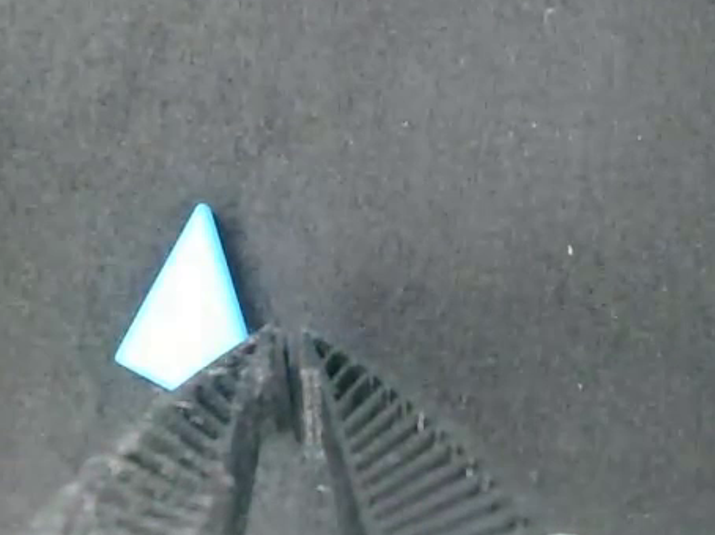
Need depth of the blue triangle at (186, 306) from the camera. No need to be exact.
14 centimetres
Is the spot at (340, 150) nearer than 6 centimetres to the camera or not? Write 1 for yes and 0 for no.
0
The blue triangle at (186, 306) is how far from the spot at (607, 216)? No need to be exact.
9 centimetres
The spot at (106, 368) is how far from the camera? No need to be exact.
15 centimetres
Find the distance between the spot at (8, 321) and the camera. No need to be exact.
14 centimetres
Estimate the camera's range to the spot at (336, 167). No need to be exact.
15 centimetres
